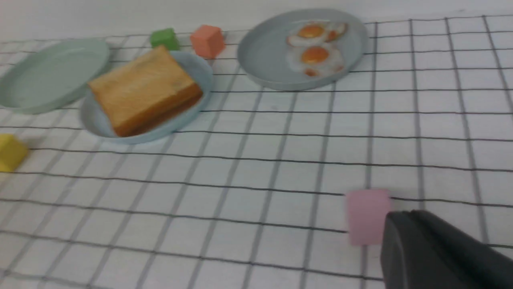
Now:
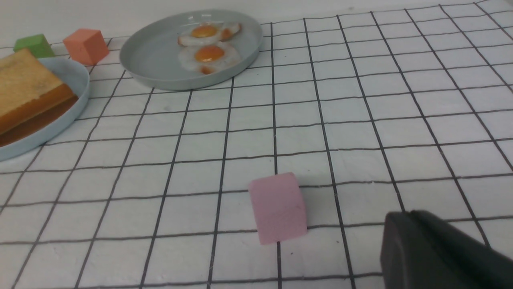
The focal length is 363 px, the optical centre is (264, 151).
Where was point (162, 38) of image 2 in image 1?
[272, 35]
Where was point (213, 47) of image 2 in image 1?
[318, 48]
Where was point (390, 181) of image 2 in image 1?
[476, 203]
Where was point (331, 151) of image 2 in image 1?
[423, 166]
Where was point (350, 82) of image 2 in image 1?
[450, 96]
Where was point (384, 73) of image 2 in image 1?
[488, 89]
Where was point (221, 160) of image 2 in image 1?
[319, 163]
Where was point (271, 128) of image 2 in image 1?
[367, 137]
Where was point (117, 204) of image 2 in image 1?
[233, 192]
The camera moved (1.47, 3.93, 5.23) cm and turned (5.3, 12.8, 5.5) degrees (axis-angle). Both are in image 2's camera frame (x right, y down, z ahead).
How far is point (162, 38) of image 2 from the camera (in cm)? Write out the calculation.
Match in image 1: (272, 35)
Lens distortion: small
Corrected for the turn = (272, 35) rotated by (-5.3, -12.8, -5.5) degrees = (181, 73)
Shift in y = 73 - 38 = 35 px
Pixels from centre = 73 - 151 = -78 px
Depth = (focal length × move down - pixels from centre × move ahead) / shift = (363 × 3.93 - (-78) × 5.23) / 35 = (1426.59 - (-407.94)) / 35 = 1834.53 / 35 = 52.4 cm
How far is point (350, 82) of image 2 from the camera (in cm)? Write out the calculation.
Match in image 1: (450, 96)
Lens distortion: small
Corrected for the turn = (450, 96) rotated by (-5.3, -12.8, -5.5) degrees = (352, 121)
Shift in y = 121 - 82 = 39 px
Pixels from centre = 121 - 151 = -30 px
Depth = (focal length × move down - pixels from centre × move ahead) / shift = (363 × 3.93 - (-30) × 5.23) / 39 = (1426.59 - (-156.9)) / 39 = 1583.49 / 39 = 40.6 cm
